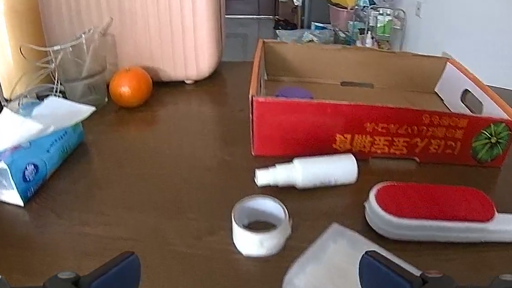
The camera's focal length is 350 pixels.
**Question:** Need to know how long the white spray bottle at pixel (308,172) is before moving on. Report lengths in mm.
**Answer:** 99 mm

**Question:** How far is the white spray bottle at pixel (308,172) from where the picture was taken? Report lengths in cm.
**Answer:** 31.4 cm

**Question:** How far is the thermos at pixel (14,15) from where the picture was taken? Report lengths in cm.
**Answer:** 45.3 cm

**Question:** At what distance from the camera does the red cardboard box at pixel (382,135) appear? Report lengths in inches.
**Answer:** 13.5 in

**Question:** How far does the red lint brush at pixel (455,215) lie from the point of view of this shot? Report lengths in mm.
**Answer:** 252 mm

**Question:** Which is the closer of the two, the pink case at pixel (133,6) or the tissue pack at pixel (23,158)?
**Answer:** the tissue pack

